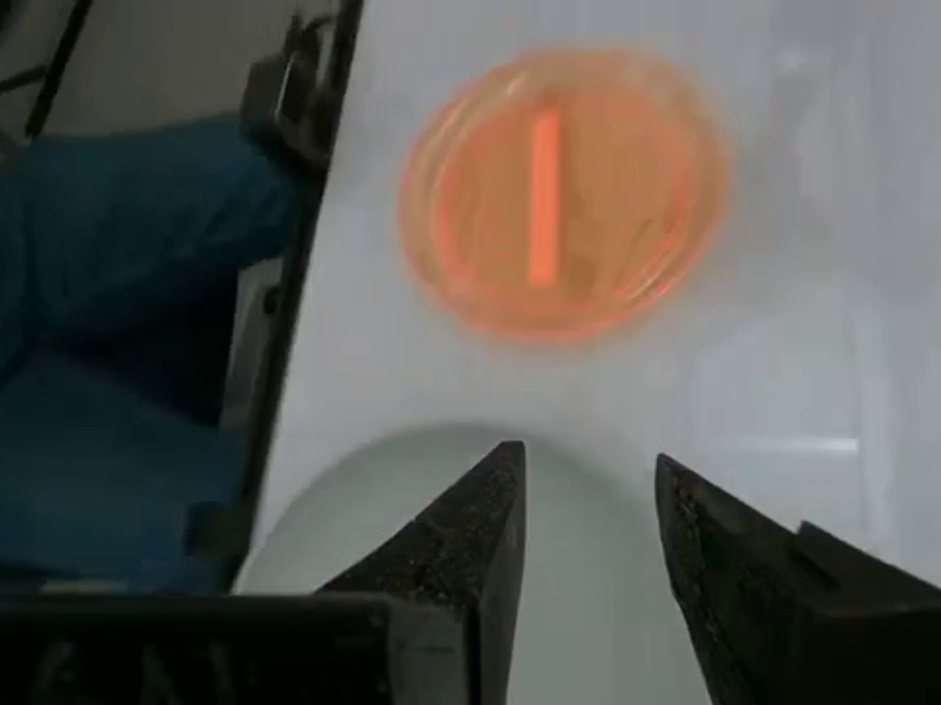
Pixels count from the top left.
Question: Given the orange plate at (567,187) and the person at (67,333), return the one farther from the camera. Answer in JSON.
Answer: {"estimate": "person"}

